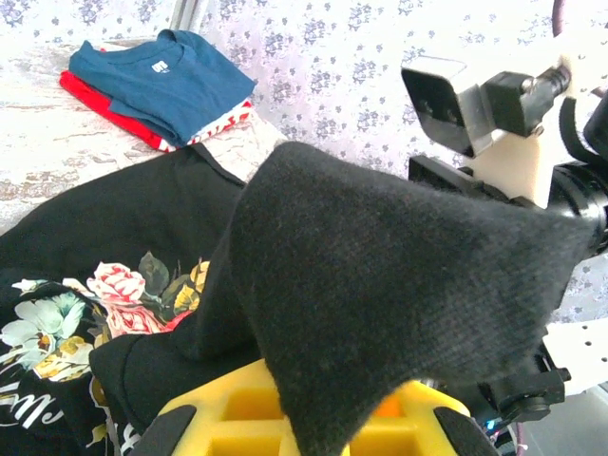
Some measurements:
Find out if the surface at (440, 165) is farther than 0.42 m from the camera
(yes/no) No.
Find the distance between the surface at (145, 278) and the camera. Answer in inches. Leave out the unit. 14.7
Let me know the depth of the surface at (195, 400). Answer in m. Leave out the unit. 0.065
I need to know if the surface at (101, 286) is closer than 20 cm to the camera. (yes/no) No.
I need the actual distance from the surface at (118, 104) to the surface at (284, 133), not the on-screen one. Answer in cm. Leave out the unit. 35.9
